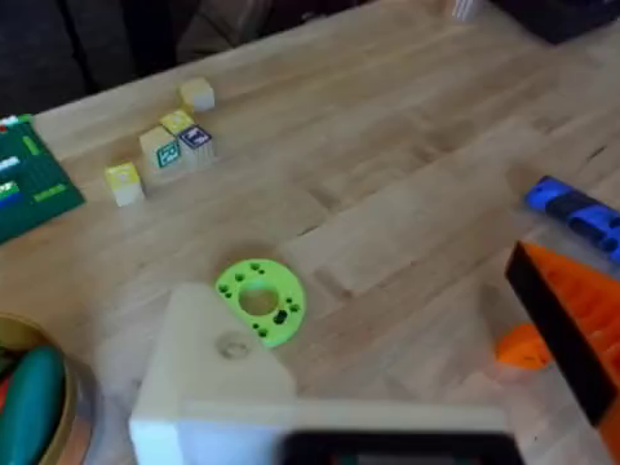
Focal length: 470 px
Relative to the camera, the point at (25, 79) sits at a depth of 1912 millimeters.
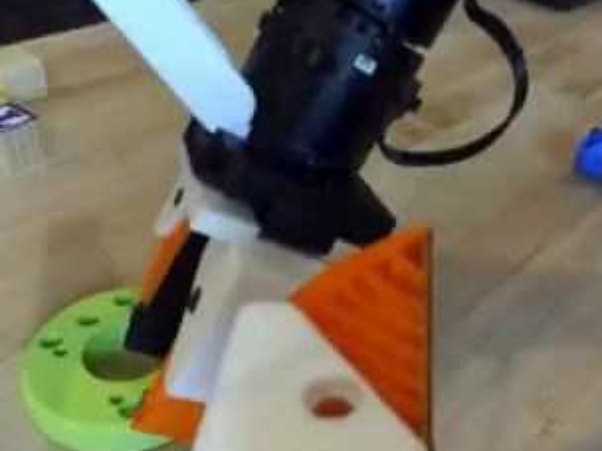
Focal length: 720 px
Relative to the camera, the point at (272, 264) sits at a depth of 259 millimeters.
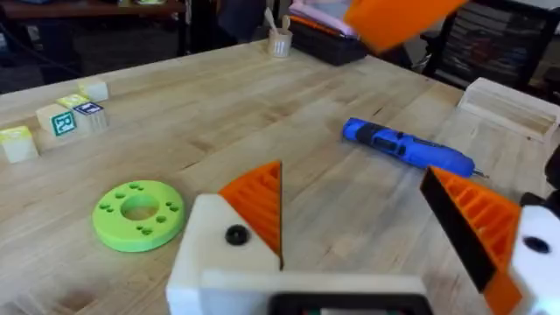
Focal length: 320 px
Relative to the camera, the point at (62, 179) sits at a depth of 386 millimeters.
